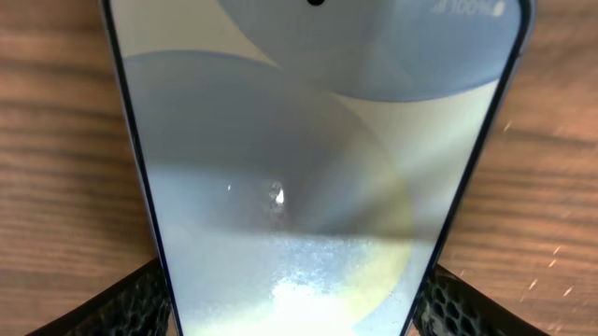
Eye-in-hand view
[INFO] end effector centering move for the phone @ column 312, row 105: right by 4 mm, then up by 57 mm
